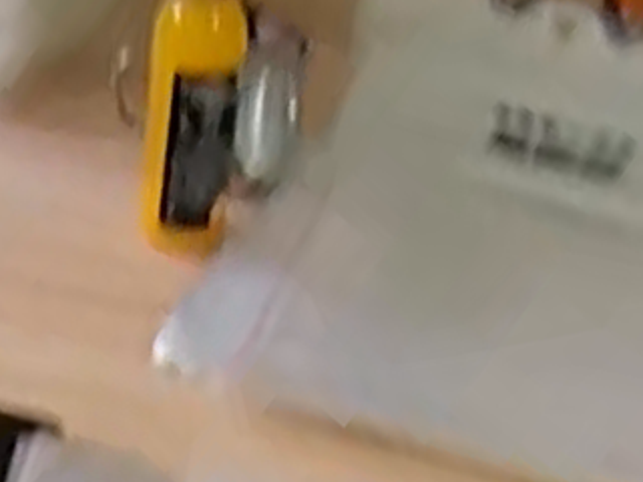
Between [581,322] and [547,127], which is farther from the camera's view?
[547,127]

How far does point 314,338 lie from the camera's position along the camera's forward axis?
788 mm

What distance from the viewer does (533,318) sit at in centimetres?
83.7

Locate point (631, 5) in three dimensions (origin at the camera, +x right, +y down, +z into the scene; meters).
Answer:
(0.228, -0.174, 1.119)

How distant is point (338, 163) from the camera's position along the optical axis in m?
0.915

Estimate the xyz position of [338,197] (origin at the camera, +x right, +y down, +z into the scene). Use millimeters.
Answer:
(10, -26, 887)

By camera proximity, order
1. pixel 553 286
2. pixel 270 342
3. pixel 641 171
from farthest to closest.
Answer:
pixel 641 171 > pixel 553 286 > pixel 270 342

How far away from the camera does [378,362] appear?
0.789 meters

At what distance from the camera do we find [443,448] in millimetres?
747

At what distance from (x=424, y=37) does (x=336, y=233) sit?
197mm

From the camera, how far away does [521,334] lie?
32.60 inches

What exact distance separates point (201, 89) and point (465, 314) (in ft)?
0.638

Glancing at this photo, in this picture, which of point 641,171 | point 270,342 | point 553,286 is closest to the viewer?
point 270,342

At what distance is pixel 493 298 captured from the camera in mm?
849

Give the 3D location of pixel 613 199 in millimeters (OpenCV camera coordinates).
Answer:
(178, -25, 922)

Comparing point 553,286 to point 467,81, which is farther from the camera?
point 467,81

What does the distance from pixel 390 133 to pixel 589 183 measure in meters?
0.126

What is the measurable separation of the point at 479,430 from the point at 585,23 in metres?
0.385

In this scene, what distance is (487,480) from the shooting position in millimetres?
728

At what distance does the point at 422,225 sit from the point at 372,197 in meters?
0.035

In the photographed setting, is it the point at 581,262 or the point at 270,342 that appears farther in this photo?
the point at 581,262

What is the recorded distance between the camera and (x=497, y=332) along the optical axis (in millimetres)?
829

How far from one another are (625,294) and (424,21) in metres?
0.256
